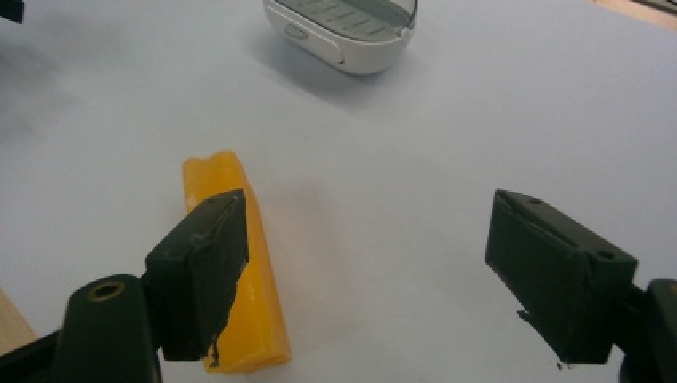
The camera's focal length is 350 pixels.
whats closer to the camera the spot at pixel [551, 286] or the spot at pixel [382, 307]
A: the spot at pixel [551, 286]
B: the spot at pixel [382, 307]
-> A
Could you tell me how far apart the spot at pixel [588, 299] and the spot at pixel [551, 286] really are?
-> 0.8 cm
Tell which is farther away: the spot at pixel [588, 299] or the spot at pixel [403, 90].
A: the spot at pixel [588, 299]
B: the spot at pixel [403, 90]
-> B
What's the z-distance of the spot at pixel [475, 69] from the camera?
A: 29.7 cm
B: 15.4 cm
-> A
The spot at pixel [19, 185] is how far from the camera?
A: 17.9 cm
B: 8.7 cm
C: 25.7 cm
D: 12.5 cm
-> C
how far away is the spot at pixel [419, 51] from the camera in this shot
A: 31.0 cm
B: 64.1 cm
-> A
